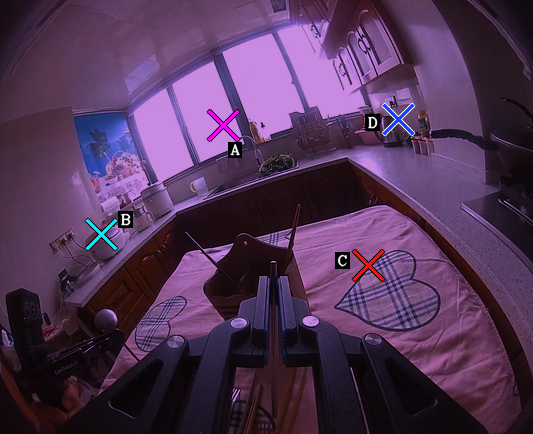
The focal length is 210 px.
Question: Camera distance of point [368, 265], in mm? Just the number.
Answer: 415

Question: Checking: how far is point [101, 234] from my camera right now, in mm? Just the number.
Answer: 1041

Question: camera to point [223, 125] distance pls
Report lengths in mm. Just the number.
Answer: 1978

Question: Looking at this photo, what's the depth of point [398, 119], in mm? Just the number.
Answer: 1203

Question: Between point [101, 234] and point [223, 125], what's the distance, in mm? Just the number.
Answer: 1623

